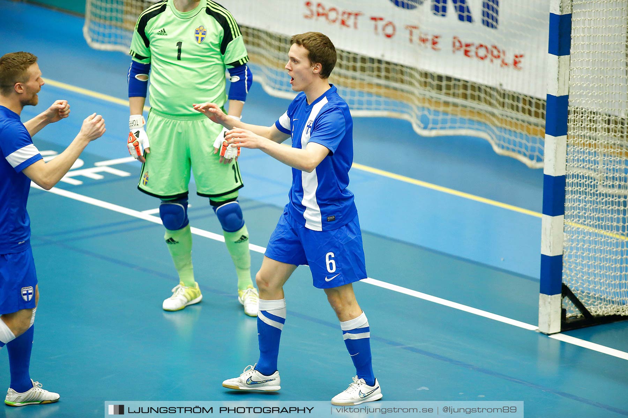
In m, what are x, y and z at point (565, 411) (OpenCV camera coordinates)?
(1.57, 1.27, 10.37)

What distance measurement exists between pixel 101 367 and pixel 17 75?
2683 mm

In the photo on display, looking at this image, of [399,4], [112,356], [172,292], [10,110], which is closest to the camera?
[10,110]

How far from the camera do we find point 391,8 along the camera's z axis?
24.8 m

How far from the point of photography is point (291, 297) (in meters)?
13.9

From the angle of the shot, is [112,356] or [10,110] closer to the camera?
[10,110]

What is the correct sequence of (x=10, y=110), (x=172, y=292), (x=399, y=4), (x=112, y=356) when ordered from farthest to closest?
(x=399, y=4)
(x=172, y=292)
(x=112, y=356)
(x=10, y=110)

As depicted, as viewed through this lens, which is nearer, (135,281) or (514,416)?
(514,416)

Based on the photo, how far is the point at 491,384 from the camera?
36.1ft

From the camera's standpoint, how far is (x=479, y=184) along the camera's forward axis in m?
20.4

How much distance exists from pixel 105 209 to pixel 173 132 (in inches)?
196

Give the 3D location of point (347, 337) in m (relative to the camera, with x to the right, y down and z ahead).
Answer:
(0.20, 0.79, 10.15)

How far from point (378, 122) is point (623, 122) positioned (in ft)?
35.9

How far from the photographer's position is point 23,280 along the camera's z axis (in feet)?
30.6

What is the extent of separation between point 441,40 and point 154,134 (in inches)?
450

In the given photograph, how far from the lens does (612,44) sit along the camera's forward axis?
13.3 m

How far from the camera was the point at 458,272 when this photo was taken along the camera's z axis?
15156mm

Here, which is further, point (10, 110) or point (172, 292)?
point (172, 292)

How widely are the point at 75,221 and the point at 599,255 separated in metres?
5.62

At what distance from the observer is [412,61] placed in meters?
24.6

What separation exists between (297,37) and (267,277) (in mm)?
1535

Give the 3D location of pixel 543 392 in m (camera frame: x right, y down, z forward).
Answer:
(1.50, 1.21, 10.85)

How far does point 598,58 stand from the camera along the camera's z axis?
1308 cm
